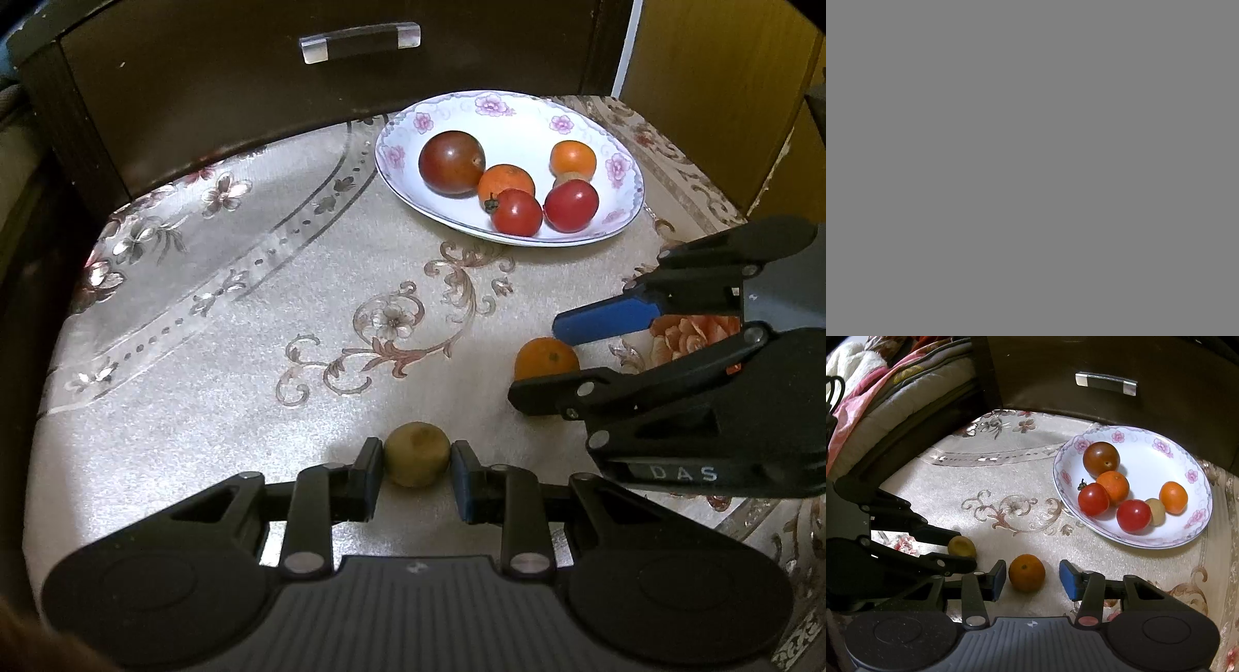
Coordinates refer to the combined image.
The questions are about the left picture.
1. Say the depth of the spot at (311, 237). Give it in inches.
About 8.9 in.
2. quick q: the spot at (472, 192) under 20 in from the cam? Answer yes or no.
Yes.
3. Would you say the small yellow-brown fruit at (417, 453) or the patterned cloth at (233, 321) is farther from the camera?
The patterned cloth.
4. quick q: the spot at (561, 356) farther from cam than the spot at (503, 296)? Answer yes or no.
No.
